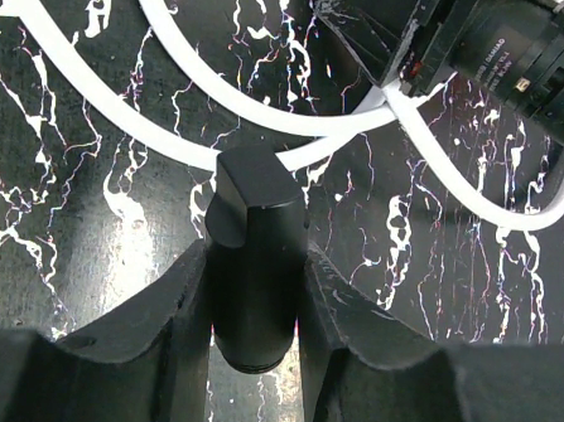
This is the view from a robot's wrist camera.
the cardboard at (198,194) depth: not in the image
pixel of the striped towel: not in this picture
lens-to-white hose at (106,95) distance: 0.278 m
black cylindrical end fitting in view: yes
